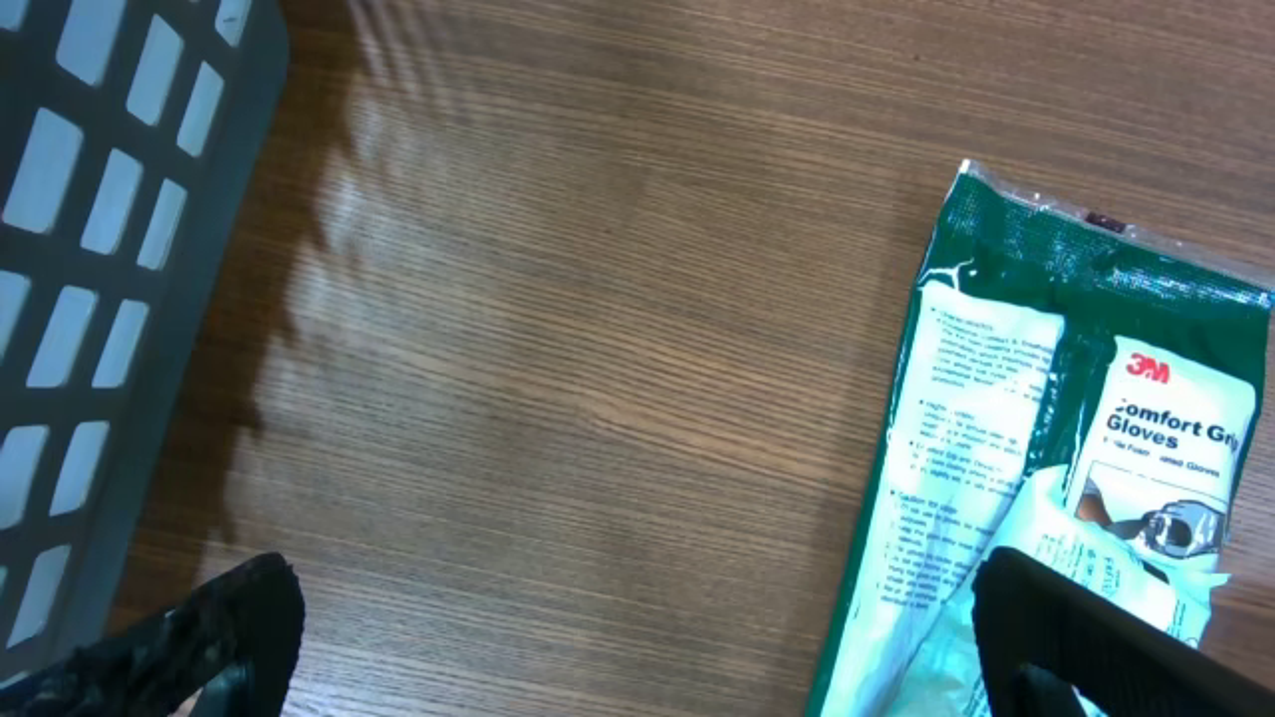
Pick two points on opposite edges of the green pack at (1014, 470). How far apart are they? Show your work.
Physical size ≈ 12.6 cm
Edge pixels: (882, 437), (1225, 524)
Size in the image = √((1225 - 882)² + (524 - 437)²) = 354 px
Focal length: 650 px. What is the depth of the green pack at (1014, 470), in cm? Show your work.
Depth = focal length × physical size / size in the image = 650 × 12.6 / 354 = 23.1 cm
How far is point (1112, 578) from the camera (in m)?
0.22
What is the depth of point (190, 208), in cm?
20.2
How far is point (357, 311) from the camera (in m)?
0.24
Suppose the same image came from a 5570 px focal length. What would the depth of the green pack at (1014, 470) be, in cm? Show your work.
Depth = focal length × physical size / size in the image = 5570 × 12.6 / 354 = 198.3 cm
